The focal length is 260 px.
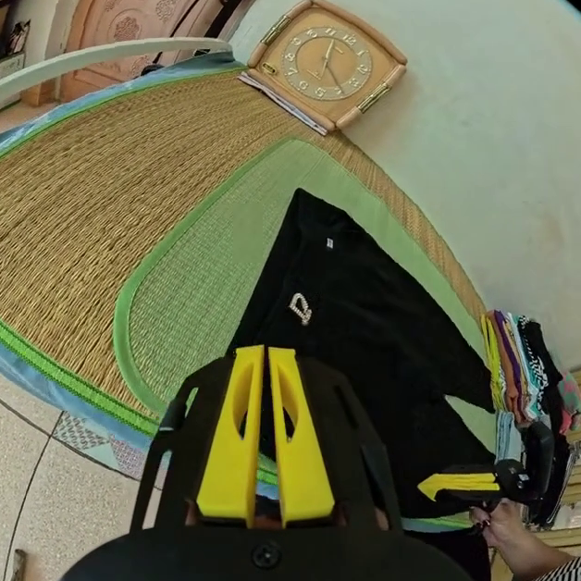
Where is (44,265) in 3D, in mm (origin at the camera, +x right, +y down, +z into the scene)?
(-295, -54, 234)

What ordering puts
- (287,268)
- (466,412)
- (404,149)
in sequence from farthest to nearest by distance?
(404,149) → (466,412) → (287,268)

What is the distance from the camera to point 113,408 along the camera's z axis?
0.21m

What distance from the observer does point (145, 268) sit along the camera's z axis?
310 millimetres

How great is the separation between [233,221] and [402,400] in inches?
18.66

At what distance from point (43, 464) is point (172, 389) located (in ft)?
2.70

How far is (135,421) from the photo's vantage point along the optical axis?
0.712ft

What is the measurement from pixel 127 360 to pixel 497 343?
154.0 cm

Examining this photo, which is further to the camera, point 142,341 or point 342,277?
point 342,277

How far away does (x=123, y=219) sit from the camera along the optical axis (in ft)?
1.07

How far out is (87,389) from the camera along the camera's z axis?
0.20m

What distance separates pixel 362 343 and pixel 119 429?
416 millimetres

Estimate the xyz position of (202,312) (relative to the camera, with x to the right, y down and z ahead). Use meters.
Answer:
(-0.115, 0.025, 0.328)

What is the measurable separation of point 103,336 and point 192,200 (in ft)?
0.89

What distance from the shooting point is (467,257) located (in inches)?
49.96

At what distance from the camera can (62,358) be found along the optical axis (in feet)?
0.66

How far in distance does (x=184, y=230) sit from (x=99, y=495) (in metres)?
0.88

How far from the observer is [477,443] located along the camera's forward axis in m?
0.68

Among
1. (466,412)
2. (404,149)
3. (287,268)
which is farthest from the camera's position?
(404,149)

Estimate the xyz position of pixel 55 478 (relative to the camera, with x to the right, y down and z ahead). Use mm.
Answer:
(-775, 557, 458)

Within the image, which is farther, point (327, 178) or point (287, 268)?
point (327, 178)

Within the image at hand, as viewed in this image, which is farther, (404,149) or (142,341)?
(404,149)

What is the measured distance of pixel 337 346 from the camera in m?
0.43
